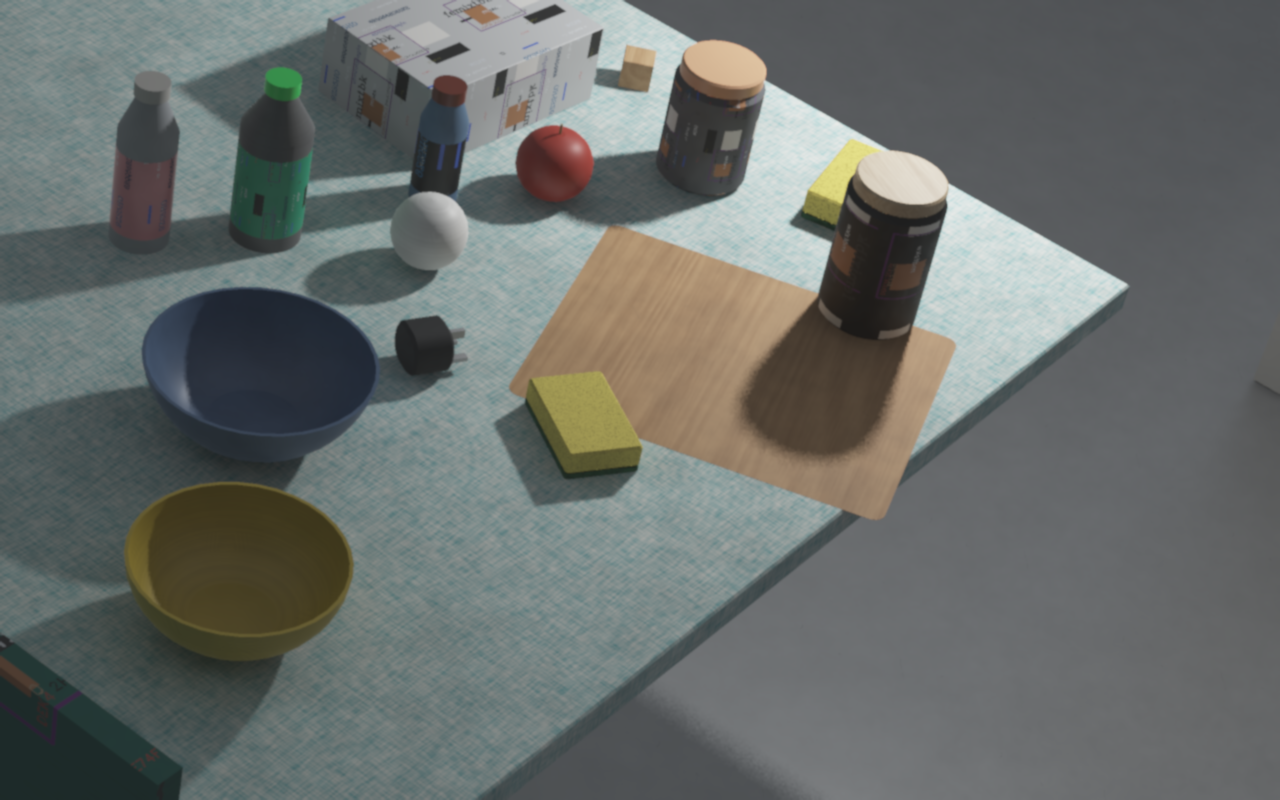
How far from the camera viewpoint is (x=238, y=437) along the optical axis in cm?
229.1

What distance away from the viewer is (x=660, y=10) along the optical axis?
4.252m

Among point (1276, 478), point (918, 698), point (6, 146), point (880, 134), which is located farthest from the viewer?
point (880, 134)

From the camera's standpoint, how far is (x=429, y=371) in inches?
97.45

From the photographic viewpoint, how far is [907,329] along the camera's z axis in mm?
2640

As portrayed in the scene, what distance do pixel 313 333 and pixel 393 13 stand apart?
441 millimetres

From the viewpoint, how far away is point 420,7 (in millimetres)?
2773

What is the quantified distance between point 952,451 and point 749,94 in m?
0.988

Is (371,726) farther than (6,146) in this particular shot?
No

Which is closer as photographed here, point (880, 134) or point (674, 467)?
point (674, 467)

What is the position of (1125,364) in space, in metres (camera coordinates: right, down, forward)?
(0.608, -0.044, 3.788)

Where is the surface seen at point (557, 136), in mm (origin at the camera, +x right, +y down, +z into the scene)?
(-73, -233, 2678)

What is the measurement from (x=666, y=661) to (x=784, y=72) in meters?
2.007

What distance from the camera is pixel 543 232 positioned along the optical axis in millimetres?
2672

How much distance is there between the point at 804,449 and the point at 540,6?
562 millimetres

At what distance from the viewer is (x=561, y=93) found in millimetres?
2811

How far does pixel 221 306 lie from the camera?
7.952 ft

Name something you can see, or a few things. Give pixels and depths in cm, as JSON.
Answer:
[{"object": "box", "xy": [466, 42], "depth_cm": 274.1}, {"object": "bowl", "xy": [259, 371], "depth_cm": 243.6}]
